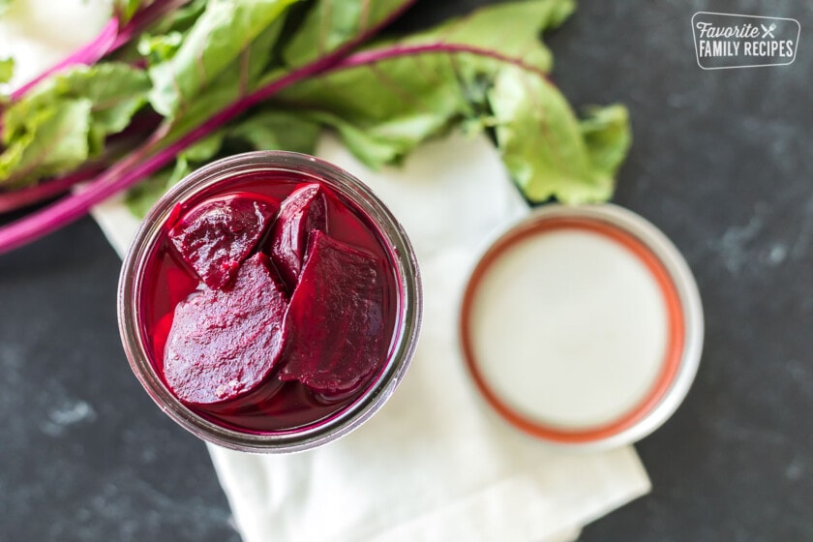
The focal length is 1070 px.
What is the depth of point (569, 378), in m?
0.381
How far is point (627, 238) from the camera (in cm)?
38.3
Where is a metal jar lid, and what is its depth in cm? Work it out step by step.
Pixel: (582, 326)
Endpoints: (510, 227), (657, 427)
Span in the image = √((657 - 510)² + (427 - 227)²) = 248 px
Physical span ≈ 8.9 cm
Depth = focal length · physical span / span in the image = 1070 · 8.9 / 248 = 38.4 cm
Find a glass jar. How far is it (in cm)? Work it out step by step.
Pixel: (272, 186)
Endpoints: (124, 270), (417, 328)
Span in the image = √((417 - 124)² + (328 - 270)²) = 299 px
Physical span ≈ 8.5 cm
Depth = focal length · physical span / span in the image = 1070 · 8.5 / 299 = 30.4 cm
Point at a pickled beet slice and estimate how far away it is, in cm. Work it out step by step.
Pixel: (335, 318)
Endpoints: (327, 392), (341, 243)
Span in the image = √((341 - 327)² + (392 - 243)²) = 150 px
Physical span ≈ 4.1 cm
Depth = focal length · physical span / span in the image = 1070 · 4.1 / 150 = 29.2 cm
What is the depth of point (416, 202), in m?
0.380
